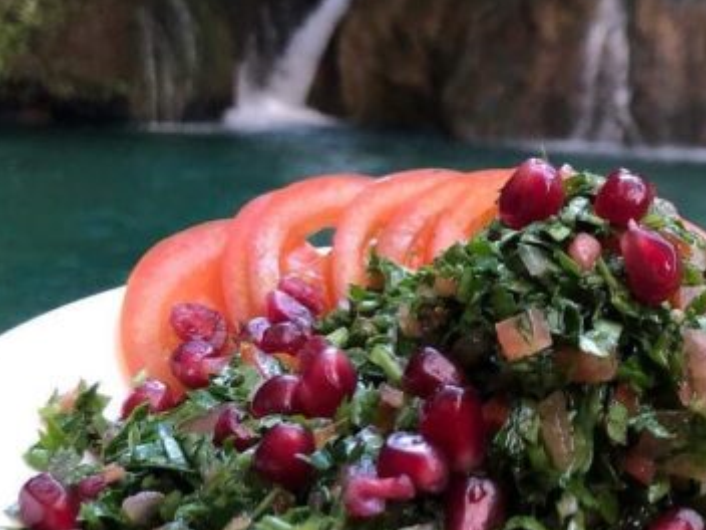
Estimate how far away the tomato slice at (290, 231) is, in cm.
32.2
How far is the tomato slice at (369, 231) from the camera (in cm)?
32.1
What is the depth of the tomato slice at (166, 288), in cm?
31.2
